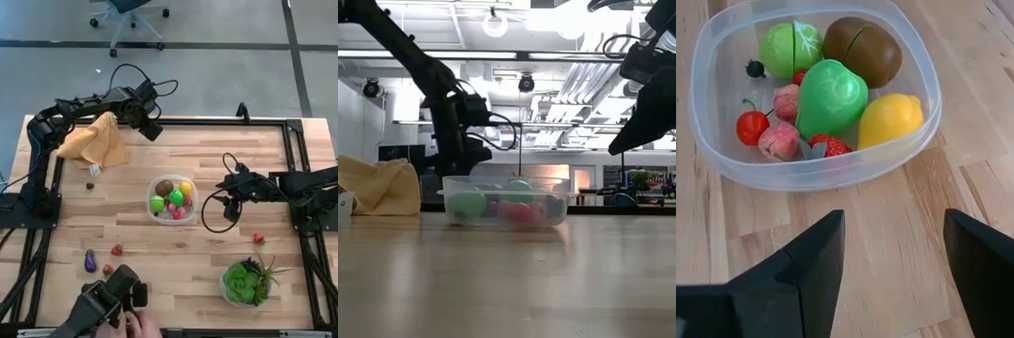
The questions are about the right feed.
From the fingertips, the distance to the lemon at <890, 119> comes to 0.118 meters.
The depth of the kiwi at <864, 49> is 0.230 meters.
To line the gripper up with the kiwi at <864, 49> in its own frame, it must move 0.061 meters up.
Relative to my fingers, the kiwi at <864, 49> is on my left.
